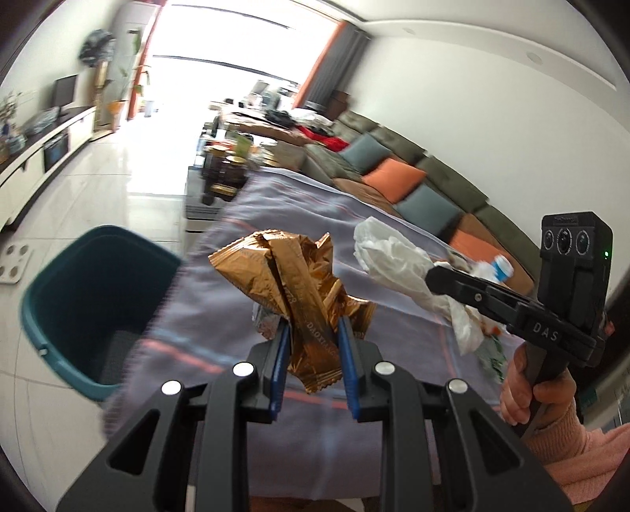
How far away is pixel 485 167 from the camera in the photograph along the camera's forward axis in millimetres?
1539

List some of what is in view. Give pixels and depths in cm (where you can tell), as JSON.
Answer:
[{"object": "grey-blue cloth", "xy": [284, 204], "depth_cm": 32.0}, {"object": "sofa", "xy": [445, 184], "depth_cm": 167.2}, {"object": "crumpled gold wrapper", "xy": [291, 283], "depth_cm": 12.2}, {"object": "white tissue", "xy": [394, 259], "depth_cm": 15.3}, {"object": "teal bin", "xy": [95, 311]}]

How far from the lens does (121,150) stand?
1584 millimetres

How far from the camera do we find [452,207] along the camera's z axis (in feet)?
4.969

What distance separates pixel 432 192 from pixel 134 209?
2.069 meters

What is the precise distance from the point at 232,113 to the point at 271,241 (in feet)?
8.944

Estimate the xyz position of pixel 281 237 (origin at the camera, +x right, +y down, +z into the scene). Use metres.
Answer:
(-0.018, -0.013, 0.127)

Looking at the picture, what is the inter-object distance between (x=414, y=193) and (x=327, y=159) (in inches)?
31.33

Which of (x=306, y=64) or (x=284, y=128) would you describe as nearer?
(x=284, y=128)

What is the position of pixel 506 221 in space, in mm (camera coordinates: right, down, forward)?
(1368, -287, 1328)

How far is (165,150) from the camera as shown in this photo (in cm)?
188.3

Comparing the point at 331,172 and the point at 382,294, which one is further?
the point at 331,172

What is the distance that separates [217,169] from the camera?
948 mm

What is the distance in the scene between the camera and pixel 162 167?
5.391ft

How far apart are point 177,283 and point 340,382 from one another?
152 millimetres

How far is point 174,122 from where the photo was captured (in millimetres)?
2539

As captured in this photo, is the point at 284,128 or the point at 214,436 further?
the point at 284,128

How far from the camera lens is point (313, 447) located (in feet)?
0.401
